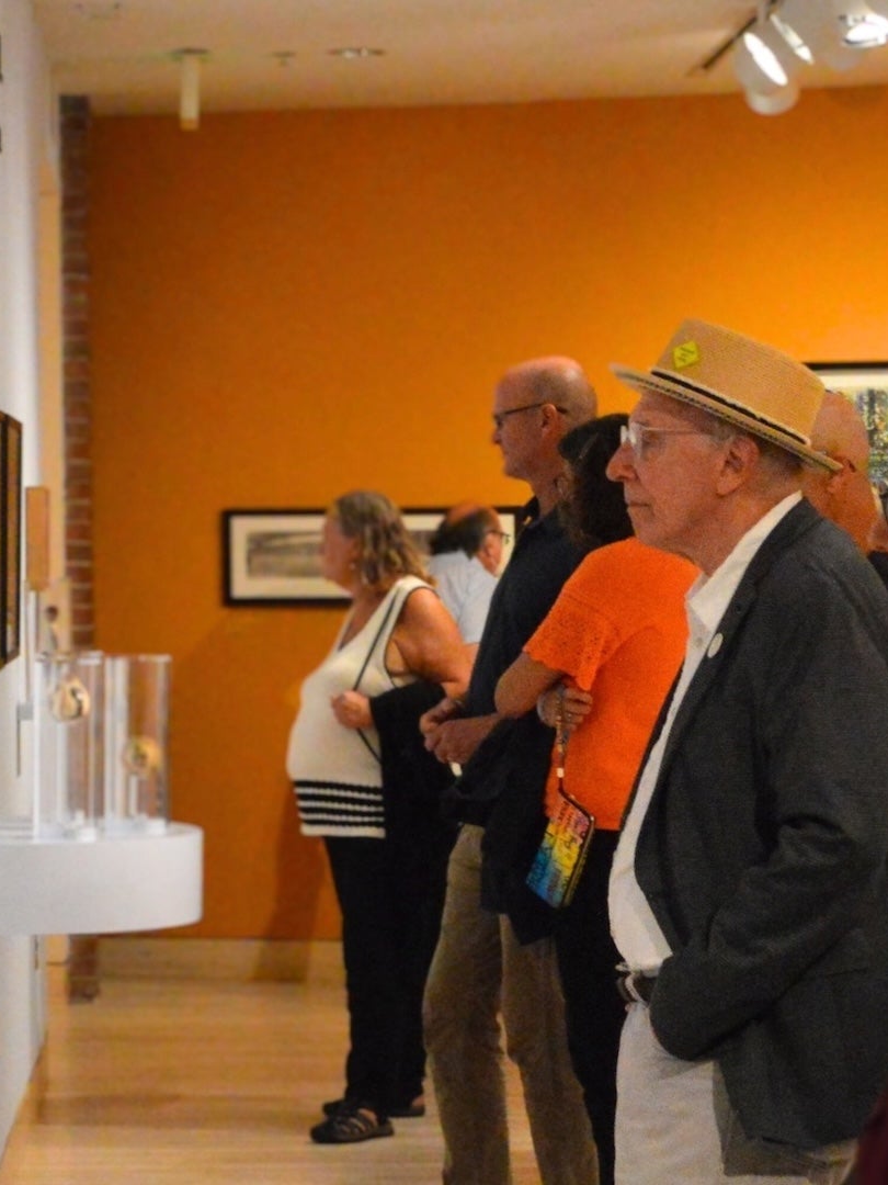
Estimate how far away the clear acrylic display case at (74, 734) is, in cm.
371.9
